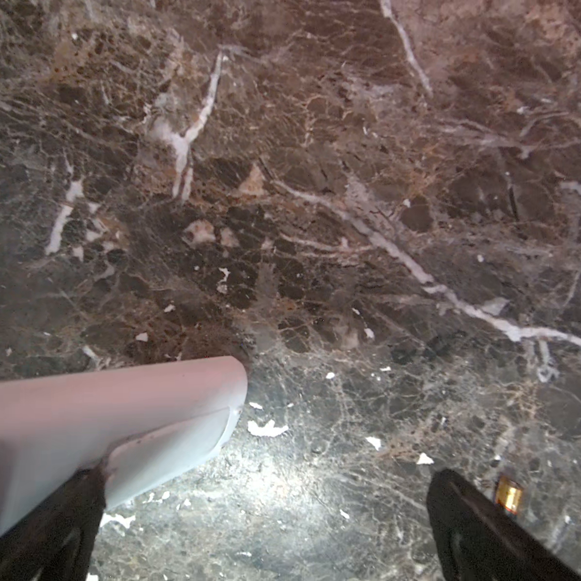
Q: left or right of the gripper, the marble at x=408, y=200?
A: right
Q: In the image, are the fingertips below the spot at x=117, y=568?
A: No.
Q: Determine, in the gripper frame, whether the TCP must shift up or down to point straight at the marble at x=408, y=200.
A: Up.
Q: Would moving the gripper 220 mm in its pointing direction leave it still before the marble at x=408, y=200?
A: No.
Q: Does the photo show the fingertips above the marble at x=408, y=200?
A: No.
